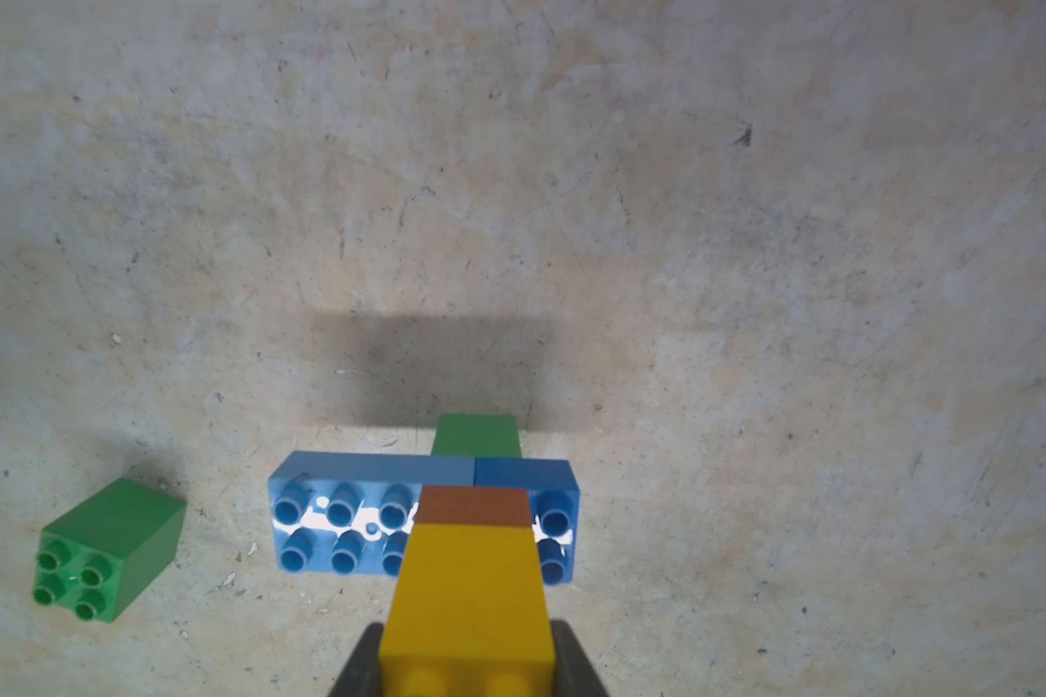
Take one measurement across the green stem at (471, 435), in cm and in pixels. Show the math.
Actual span ≈ 3.1 cm
Endpoints: (435, 435), (519, 437)
Span in the image = sqrt((519 - 435)^2 + (437 - 435)^2) = 84 px
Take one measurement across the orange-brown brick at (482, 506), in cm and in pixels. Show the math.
Actual span ≈ 2.9 cm
Endpoints: (418, 506), (530, 507)
Span in the image = sqrt((530 - 418)^2 + (507 - 506)^2) = 112 px
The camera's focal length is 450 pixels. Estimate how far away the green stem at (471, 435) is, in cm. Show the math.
Depth = focal length * actual span / span in the image = 450 * 3.1 / 84 = 16.6 cm
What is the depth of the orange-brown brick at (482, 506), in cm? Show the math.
Depth = focal length * actual span / span in the image = 450 * 2.9 / 112 = 11.7 cm
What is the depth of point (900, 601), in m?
0.207
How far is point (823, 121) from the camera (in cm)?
15.5
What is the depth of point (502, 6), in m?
0.150
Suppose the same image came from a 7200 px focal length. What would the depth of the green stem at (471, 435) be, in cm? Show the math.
Depth = focal length * actual span / span in the image = 7200 * 3.1 / 84 = 265.7 cm
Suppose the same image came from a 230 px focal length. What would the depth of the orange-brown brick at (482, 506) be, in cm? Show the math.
Depth = focal length * actual span / span in the image = 230 * 2.9 / 112 = 6.0 cm
